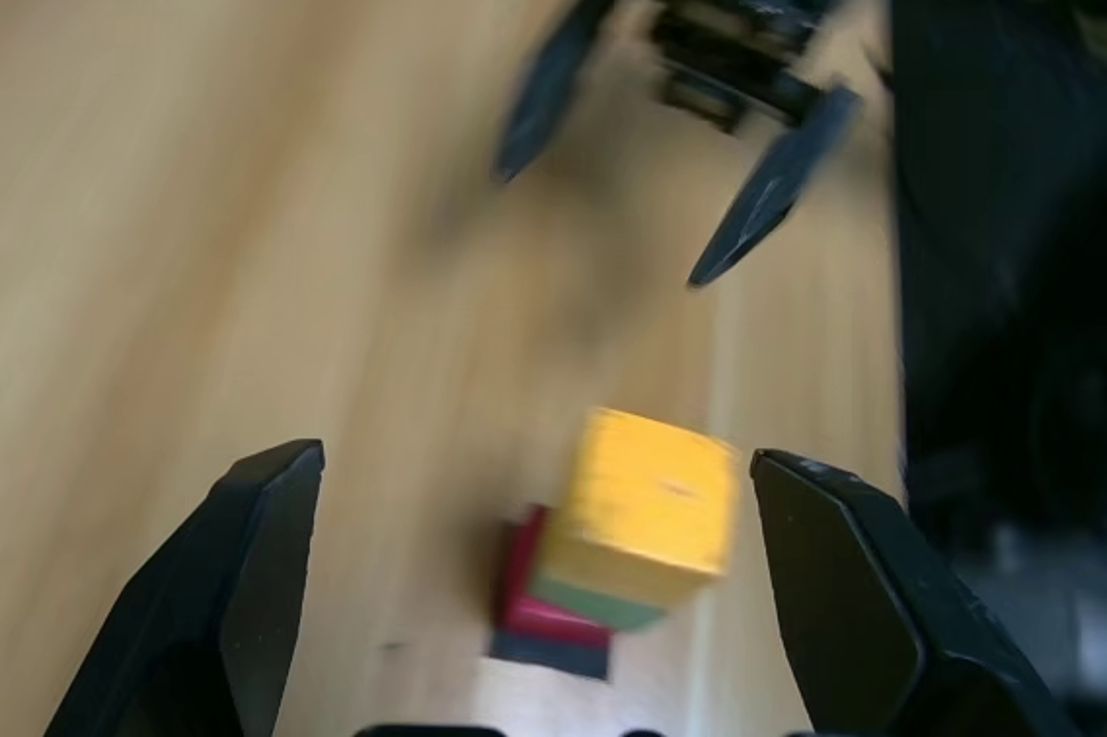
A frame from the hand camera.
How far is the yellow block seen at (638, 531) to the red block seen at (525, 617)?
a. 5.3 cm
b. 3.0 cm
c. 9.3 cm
c

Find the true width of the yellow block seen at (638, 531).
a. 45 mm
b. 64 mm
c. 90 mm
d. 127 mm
a

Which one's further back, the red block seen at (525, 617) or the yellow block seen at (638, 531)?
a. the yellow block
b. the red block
b

